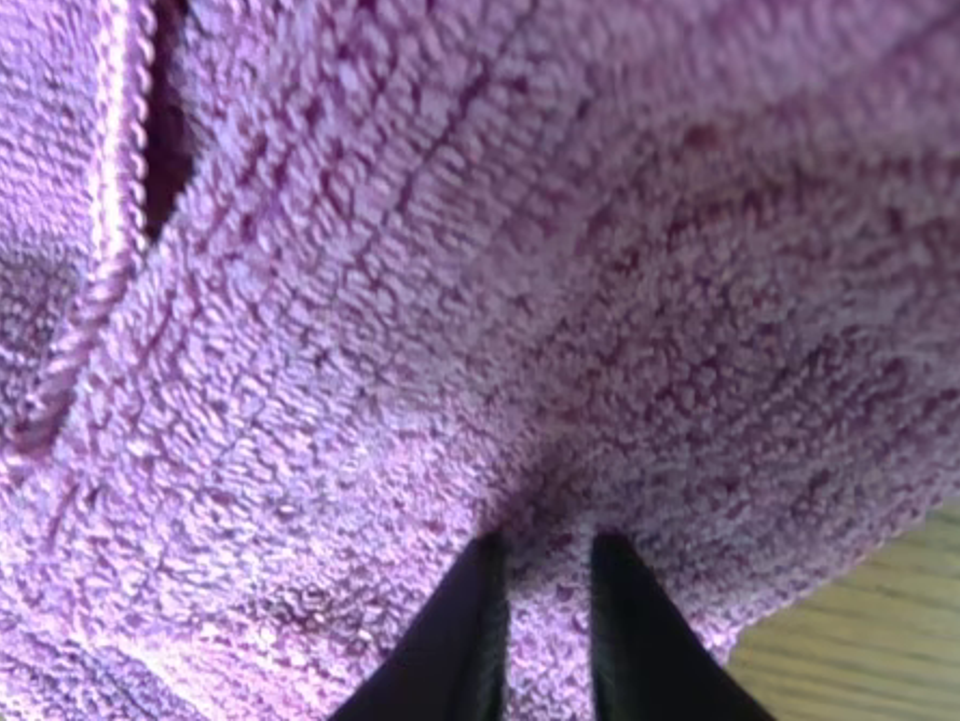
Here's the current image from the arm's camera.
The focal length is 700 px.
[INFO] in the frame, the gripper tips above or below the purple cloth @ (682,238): below
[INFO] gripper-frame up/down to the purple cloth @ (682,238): 49mm up
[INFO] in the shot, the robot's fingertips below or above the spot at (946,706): above
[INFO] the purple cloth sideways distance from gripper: 15mm to the right
